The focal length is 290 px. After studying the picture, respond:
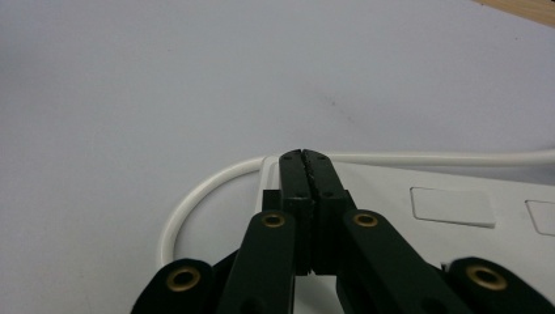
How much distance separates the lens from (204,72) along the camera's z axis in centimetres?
19.6

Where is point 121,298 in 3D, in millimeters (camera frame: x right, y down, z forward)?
(-65, 59, 117)

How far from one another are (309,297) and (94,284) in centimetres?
9.1

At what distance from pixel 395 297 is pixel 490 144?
0.152 m

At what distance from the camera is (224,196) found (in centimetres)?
14.2

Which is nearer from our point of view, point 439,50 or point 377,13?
point 439,50

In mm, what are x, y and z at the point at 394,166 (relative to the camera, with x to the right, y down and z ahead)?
(57, 5, 137)

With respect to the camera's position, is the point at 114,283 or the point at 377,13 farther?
the point at 377,13

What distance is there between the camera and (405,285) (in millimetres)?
50

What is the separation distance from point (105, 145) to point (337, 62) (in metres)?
0.158

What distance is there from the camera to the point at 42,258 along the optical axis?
0.127 metres

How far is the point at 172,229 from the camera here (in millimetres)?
127

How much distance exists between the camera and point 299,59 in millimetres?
202

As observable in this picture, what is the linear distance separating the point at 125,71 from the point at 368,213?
196 mm

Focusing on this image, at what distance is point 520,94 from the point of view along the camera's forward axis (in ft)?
0.589

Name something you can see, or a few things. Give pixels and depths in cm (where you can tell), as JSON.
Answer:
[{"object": "power strip", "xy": [457, 196], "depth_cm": 11.2}, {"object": "cable", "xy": [196, 195]}]

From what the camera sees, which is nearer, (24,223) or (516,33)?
(24,223)

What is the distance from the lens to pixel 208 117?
173mm
